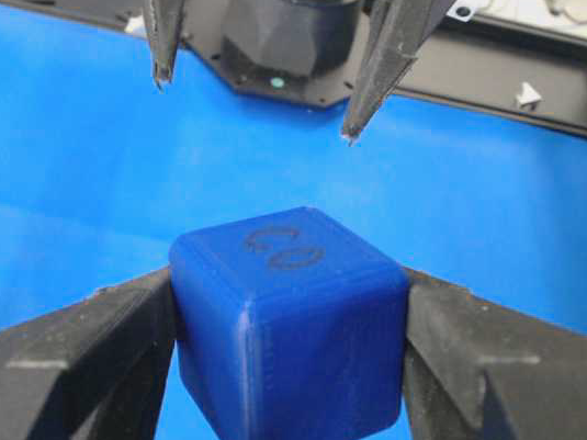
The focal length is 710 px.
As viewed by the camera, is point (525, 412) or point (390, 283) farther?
point (390, 283)

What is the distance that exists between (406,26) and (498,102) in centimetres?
51.0

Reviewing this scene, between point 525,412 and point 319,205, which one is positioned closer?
point 525,412

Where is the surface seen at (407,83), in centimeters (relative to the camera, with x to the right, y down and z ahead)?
(11.5, -13.7, 72.2)

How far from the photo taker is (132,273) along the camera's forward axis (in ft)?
1.728

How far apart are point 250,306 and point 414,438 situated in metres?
0.036

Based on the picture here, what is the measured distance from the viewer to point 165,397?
47.4cm

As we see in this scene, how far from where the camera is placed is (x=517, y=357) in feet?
0.297

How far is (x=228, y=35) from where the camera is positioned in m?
0.685

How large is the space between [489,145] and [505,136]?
0.025 meters

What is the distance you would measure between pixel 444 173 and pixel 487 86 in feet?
0.502

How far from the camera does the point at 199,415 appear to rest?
47.1cm

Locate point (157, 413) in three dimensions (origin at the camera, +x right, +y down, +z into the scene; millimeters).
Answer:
(-25, 36, 131)

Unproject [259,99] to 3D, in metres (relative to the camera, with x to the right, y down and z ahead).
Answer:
(-0.032, -0.113, 0.669)

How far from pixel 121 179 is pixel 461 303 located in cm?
49.3

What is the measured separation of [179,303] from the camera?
138 millimetres

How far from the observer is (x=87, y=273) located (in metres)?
0.517

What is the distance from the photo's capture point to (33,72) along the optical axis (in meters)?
0.626

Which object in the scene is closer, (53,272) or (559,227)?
(53,272)

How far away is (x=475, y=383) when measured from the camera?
8.8cm

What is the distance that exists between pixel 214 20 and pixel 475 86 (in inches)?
10.92

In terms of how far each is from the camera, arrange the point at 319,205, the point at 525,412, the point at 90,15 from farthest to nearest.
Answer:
the point at 90,15 → the point at 319,205 → the point at 525,412

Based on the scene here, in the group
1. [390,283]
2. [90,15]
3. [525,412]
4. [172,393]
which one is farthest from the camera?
[90,15]
